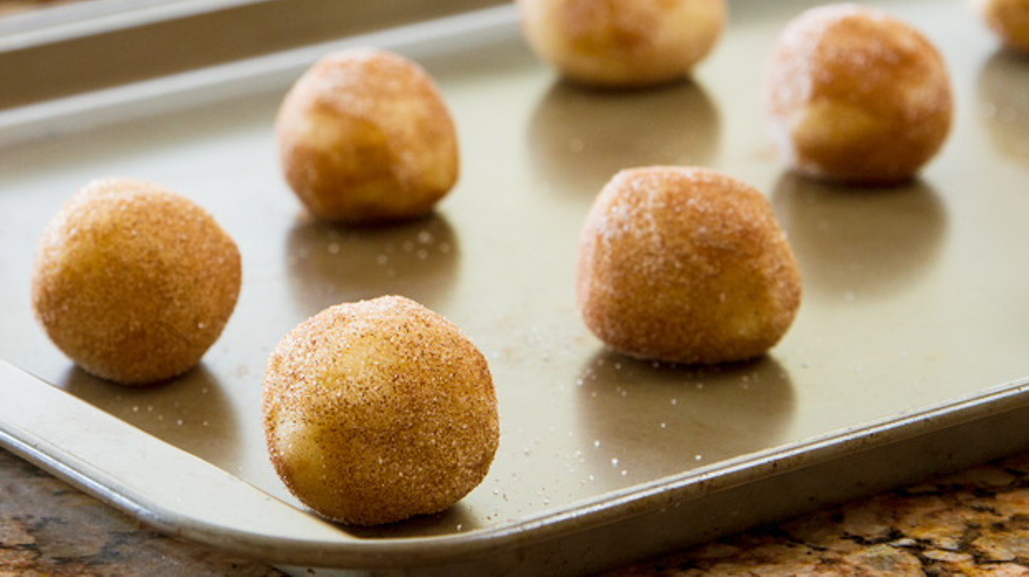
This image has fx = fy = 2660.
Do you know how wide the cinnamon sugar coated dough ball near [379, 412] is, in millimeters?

37 millimeters.

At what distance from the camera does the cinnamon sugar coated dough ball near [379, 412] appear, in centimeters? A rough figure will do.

42 centimeters.

